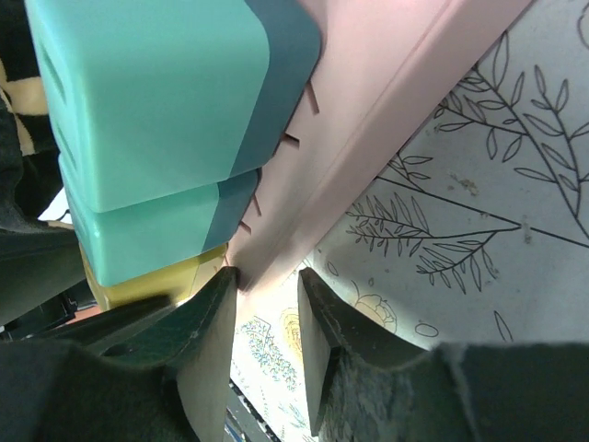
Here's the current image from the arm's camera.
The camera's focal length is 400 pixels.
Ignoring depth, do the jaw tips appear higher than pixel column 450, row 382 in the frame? Yes.
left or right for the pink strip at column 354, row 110 Right.
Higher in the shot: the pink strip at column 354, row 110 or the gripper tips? The pink strip at column 354, row 110.
